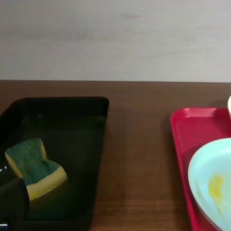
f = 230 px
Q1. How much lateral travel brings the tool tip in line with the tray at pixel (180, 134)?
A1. 0.075 m right

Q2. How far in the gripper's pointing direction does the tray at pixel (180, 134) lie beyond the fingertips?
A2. approximately 0.280 m

